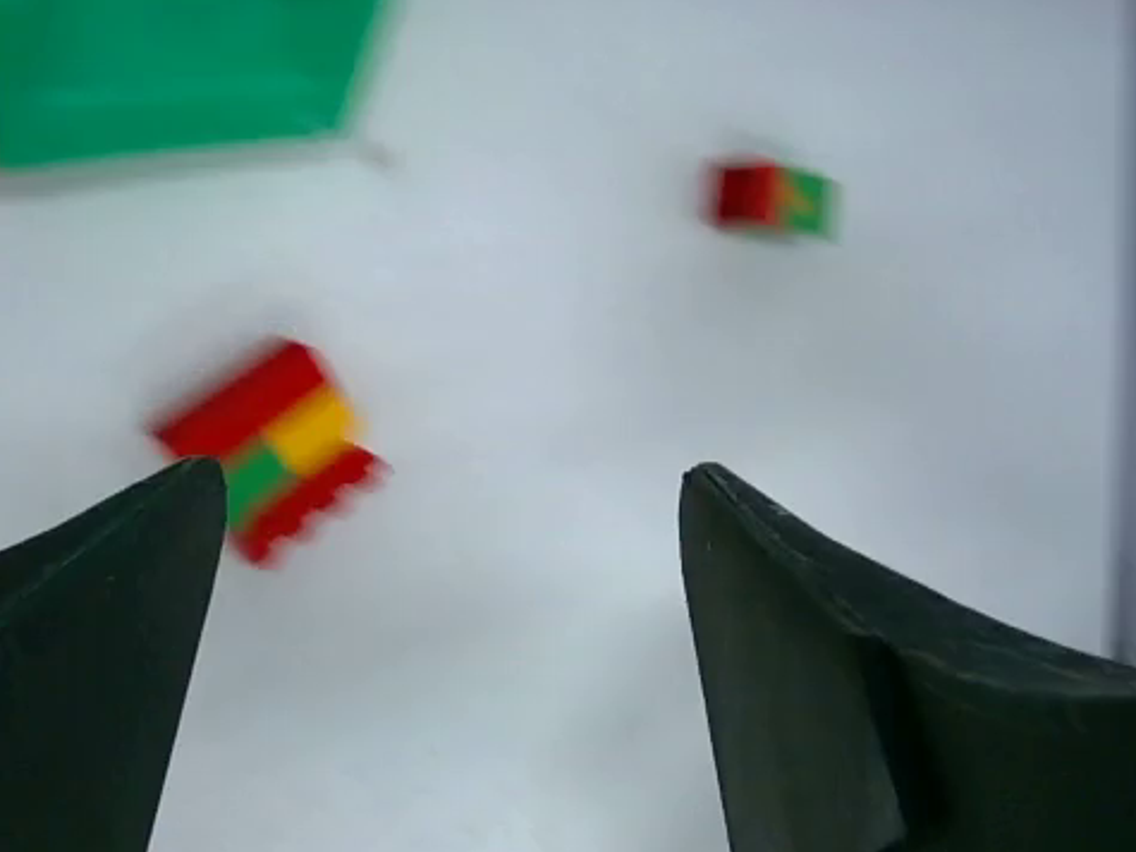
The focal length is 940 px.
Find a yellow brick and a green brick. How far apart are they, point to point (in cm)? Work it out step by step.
Yellow brick: at (314, 429), depth ~ 34.0 cm
Green brick: at (257, 477), depth ~ 33.1 cm
Gap across the image ~ 2.5 cm
Depth gap = 34.0 - 33.1 = 0.9 cm
Straight-line distance = sqrt(gap across the image**2 + depth gap**2) = sqrt(2.5**2 + 0.9**2) = 2.7 cm
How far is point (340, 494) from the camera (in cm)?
34.9
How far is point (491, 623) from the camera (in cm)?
42.7
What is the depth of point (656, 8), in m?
0.435
